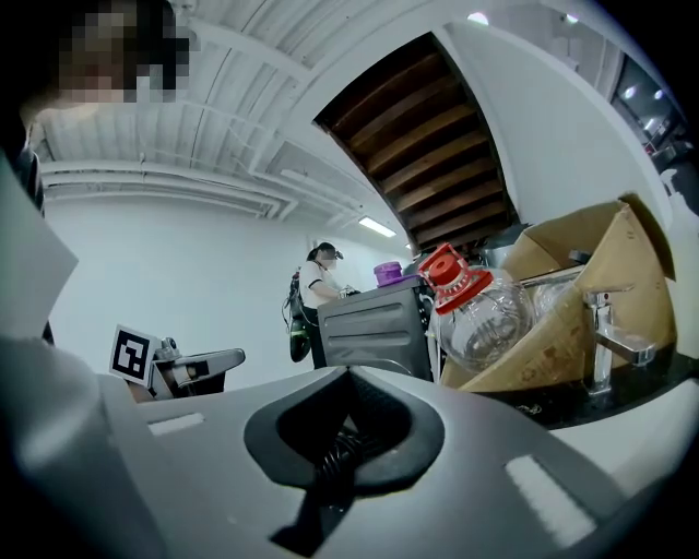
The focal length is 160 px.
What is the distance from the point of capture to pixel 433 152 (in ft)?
4.031

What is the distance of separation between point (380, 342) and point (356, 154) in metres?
1.662

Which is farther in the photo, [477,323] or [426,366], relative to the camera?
[426,366]

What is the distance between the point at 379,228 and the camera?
3076 millimetres

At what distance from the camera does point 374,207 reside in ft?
8.785

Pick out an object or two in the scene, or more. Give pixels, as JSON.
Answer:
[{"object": "black coiled cord", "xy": [333, 451]}]

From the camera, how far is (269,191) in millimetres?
1589

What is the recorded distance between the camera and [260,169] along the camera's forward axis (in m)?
1.375

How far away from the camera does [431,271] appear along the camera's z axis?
325 millimetres

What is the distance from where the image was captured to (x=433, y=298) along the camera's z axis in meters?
0.507

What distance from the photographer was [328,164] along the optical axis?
1555mm

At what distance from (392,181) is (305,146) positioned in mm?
928

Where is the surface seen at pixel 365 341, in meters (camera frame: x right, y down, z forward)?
(0.058, 0.227, 0.605)

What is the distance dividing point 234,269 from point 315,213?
60.29 inches

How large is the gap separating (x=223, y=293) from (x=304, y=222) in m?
1.537

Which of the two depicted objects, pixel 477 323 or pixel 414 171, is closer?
pixel 477 323

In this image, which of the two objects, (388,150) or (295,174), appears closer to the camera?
(388,150)

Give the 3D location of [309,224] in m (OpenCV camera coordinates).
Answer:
(-0.634, -0.900, 2.494)
